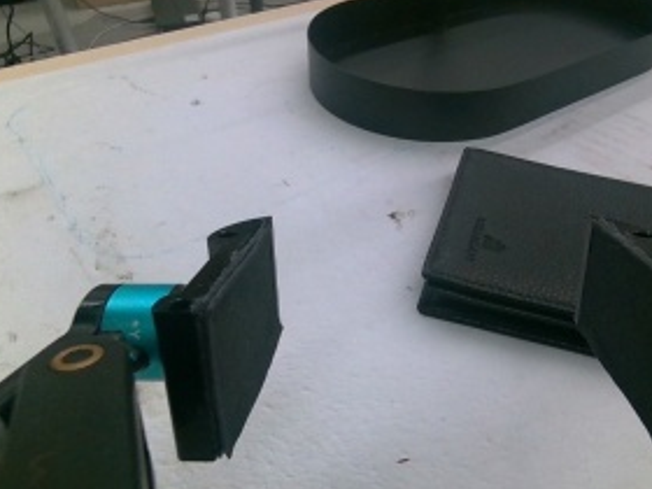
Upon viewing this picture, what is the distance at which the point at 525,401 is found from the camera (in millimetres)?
156

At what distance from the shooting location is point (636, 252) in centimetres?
8.1

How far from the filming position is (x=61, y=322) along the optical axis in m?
0.189

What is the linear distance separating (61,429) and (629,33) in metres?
0.463

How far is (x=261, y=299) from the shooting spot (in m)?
0.095

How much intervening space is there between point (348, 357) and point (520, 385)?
58mm

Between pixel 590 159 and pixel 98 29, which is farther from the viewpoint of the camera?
pixel 98 29

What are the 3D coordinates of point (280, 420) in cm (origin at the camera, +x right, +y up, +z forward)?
(-1.3, -5.4, 15.7)

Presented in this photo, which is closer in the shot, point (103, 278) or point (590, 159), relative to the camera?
point (103, 278)

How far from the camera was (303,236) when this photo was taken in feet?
0.717

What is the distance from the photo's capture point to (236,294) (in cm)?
8.4

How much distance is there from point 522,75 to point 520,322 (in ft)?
0.736

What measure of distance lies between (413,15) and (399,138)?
0.527ft

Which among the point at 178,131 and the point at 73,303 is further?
the point at 178,131

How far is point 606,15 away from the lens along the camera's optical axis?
0.398 metres

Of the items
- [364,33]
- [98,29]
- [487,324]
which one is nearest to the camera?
[487,324]

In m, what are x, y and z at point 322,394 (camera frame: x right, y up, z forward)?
(-0.001, -0.048, 0.162)

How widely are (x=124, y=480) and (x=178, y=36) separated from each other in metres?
0.410

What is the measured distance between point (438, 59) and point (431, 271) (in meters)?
0.227

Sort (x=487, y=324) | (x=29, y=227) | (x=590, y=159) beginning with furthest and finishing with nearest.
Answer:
(x=590, y=159) → (x=29, y=227) → (x=487, y=324)

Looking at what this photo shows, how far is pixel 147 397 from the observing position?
0.544ft

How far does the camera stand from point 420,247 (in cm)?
21.1

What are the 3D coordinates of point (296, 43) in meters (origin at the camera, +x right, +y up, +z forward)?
(-0.020, 0.149, 0.377)
